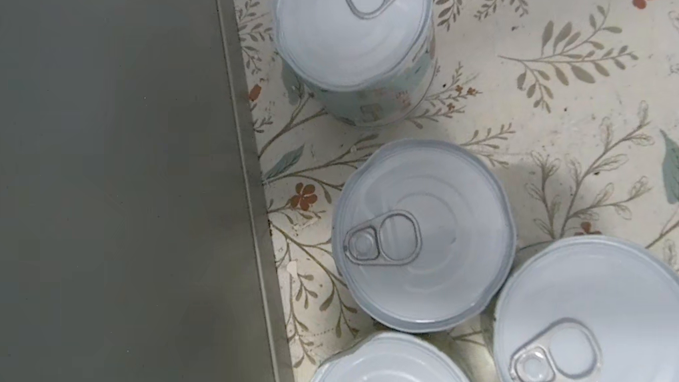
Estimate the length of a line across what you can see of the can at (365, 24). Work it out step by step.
Actual span ≈ 7.4 cm
Edge pixels: (273, 24), (432, 24)
Apparent span = 432 - 273 = 159 px
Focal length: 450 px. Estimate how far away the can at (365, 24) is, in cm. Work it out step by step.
Depth = focal length · actual span / apparent span = 450 · 7.4 / 159 = 20.9 cm
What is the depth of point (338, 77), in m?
0.203
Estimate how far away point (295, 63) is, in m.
0.207
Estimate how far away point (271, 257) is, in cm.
25.9
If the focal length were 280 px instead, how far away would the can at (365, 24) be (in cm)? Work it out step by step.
Depth = focal length · actual span / apparent span = 280 · 7.4 / 159 = 13.0 cm
